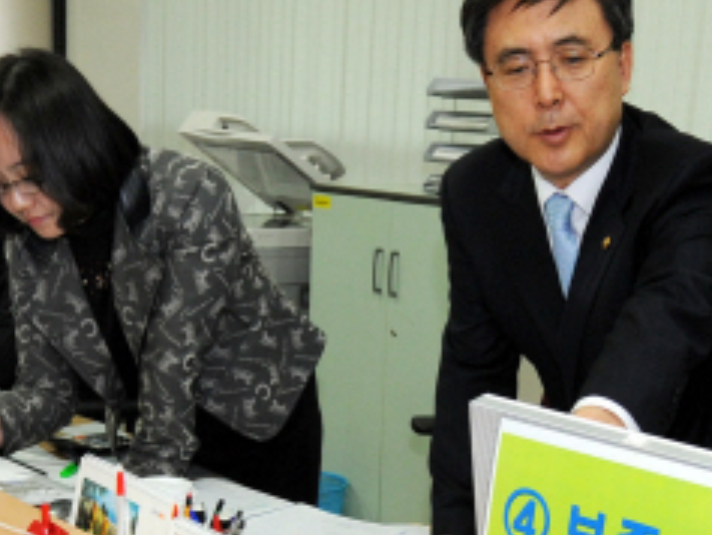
Tell me if the spot at pixel [88, 34] is nearer to the camera than 2 m. Write 1 for yes and 0 for no.
0
Looking at this photo, what's the depth of the eyeglasses at pixel [557, 61]? Measure in metres. Round it. Just the number.
1.5
Estimate the distance that separates the printer at pixel [268, 184] and the eyeglasses at pixel [557, 61]. Measure in metres. Round it. Just the number.
2.1
Depth comparison between the printer at pixel [268, 184] and the spot at pixel [557, 211]: which is farther?
printer at pixel [268, 184]
Can you tell me which is farther away, the spot at pixel [238, 356] or the spot at pixel [328, 94]?
spot at pixel [328, 94]
how far is it the spot at pixel [328, 94] to the spot at pixel [88, 34]
Measure in metres. Round it. Just the number.
1.4
